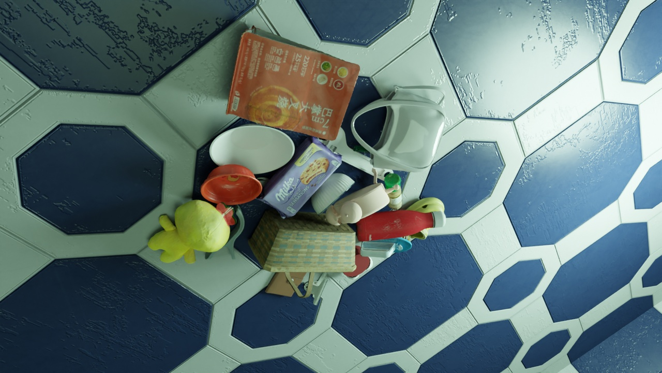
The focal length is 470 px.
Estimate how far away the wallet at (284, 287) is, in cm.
131.0
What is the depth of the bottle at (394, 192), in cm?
124.0
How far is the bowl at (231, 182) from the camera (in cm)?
103.0
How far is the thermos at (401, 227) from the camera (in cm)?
126.2
